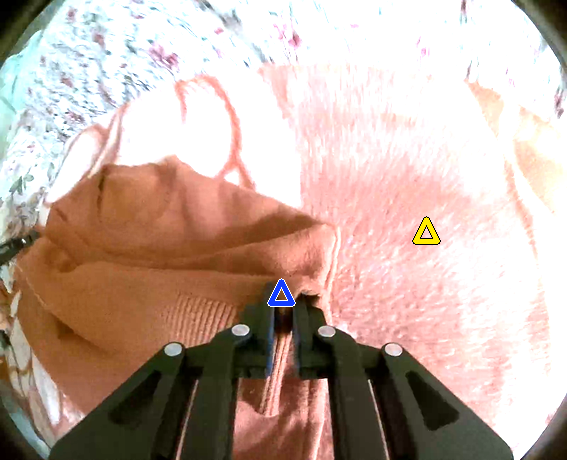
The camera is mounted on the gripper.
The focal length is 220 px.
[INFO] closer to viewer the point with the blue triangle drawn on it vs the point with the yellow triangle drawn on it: The point with the blue triangle drawn on it.
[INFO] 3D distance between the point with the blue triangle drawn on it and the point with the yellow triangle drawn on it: 11.5 cm.
